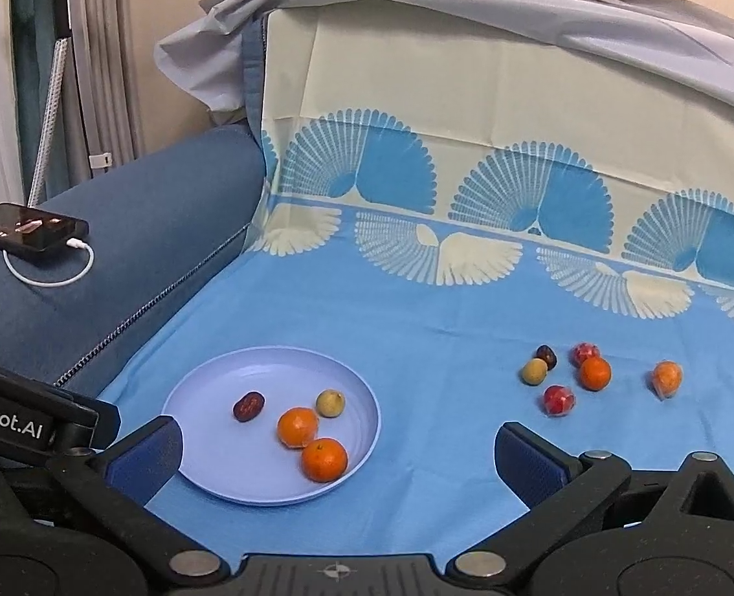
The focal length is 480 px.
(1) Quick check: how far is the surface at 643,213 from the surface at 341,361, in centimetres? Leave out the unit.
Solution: 56.4
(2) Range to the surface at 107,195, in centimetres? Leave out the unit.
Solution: 53.9
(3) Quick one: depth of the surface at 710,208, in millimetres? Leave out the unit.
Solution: 669
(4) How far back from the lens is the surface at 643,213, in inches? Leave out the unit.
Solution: 28.0
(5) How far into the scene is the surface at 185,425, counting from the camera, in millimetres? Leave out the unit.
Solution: 420
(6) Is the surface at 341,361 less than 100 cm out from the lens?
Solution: Yes.
